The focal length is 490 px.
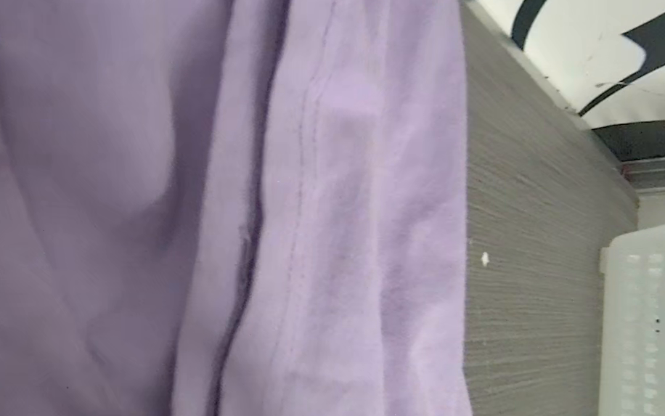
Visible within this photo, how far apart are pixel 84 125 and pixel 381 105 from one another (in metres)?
0.097

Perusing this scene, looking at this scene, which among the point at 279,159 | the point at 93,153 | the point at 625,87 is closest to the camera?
the point at 93,153

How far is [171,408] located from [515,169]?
10.07 inches

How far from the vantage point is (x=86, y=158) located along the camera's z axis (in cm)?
9.1

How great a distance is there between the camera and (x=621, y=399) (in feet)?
1.405

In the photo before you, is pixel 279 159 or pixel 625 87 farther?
pixel 625 87

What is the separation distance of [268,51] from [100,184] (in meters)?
0.054

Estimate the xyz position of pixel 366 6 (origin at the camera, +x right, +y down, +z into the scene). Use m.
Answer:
(0.007, -0.052, 0.151)

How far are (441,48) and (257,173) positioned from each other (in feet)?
0.295

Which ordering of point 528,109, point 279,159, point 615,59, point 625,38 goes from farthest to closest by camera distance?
point 615,59 > point 625,38 > point 528,109 > point 279,159

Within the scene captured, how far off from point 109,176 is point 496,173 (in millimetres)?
231

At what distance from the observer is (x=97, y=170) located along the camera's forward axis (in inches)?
3.63

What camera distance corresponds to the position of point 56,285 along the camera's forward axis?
3.44 inches

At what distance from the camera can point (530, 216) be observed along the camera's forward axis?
328 mm

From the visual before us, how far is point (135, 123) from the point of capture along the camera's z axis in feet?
0.317

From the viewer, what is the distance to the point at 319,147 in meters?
0.132

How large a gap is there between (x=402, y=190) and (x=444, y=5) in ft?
0.195

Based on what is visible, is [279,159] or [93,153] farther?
[279,159]

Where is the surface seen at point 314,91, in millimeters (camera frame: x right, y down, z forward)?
(-6, -27, 131)

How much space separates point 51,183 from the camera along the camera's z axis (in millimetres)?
87

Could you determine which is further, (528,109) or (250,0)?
(528,109)

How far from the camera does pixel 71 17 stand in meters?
0.090

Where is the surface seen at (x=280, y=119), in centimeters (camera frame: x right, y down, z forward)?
(-1.4, -2.0, 12.2)
